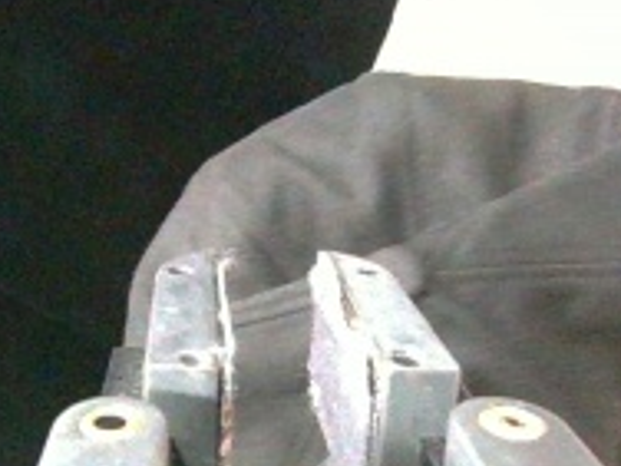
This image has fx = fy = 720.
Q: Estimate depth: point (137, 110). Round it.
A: ~1.2 meters
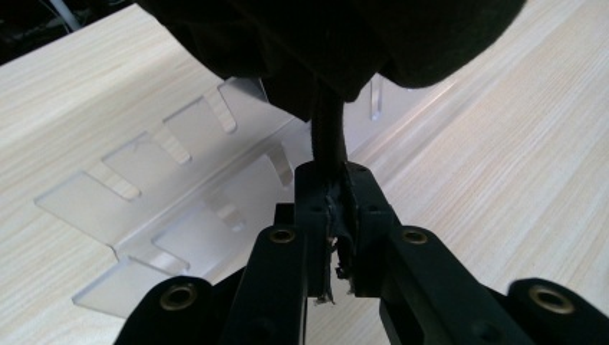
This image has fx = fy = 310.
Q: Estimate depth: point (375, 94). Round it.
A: ~0.2 meters
